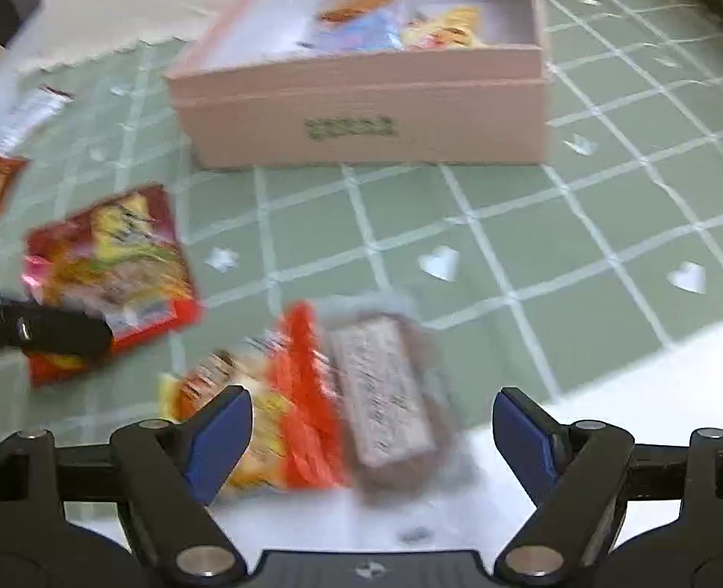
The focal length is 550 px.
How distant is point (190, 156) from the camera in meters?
0.338

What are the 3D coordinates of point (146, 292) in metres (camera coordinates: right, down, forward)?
(-0.106, 0.000, 0.260)

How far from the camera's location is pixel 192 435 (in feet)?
0.337

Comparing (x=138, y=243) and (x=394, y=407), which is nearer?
(x=394, y=407)

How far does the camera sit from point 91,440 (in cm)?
22.3

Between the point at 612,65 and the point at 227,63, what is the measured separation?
0.795 ft

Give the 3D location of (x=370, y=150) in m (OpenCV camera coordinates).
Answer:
(0.005, -0.074, 0.281)

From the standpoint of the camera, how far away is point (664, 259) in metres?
0.212

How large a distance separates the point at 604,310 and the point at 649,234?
4.7 centimetres

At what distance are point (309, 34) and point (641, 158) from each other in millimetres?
254

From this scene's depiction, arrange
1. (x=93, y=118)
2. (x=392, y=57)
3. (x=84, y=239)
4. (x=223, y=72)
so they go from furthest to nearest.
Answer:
(x=93, y=118) > (x=84, y=239) > (x=223, y=72) > (x=392, y=57)

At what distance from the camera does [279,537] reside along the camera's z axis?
0.595 feet

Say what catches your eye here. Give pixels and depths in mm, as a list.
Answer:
- pink box [363, 126]: 269 mm

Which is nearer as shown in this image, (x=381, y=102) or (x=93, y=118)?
(x=381, y=102)

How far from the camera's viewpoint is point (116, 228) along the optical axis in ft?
0.947

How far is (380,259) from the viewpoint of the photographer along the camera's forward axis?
24.9 cm

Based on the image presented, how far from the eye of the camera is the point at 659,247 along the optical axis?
0.707 feet

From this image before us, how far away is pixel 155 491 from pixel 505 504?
0.131 m
